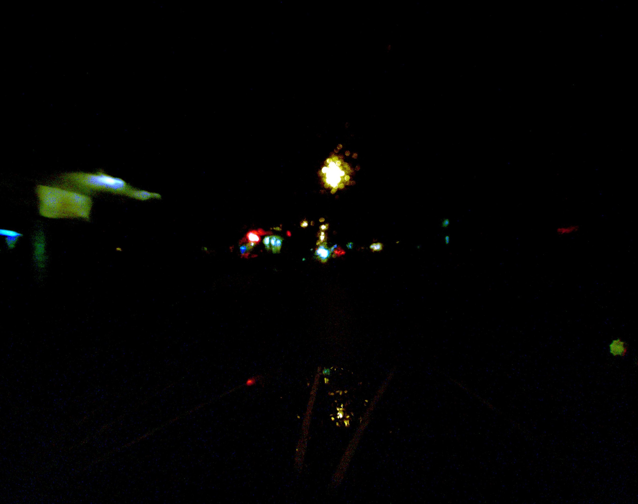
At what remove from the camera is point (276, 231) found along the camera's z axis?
3008cm

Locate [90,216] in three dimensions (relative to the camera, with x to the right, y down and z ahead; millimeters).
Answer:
(-7178, -1182, 7015)

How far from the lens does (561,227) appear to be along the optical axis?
8.98 m

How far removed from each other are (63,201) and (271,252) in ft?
82.7

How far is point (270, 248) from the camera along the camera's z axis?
3131 cm

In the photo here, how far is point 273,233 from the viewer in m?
25.4

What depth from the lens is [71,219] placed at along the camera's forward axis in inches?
256

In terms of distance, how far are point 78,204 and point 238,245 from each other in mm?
12496

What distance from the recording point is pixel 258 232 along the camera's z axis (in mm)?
22446

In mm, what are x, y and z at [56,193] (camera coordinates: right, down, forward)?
(-7237, -1688, 6156)

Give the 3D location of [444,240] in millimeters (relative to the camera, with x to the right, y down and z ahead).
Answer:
(9706, -1090, 17509)

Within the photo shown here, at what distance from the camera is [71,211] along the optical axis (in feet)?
21.4

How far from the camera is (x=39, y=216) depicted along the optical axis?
5.76 m

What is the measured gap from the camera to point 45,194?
5.90m
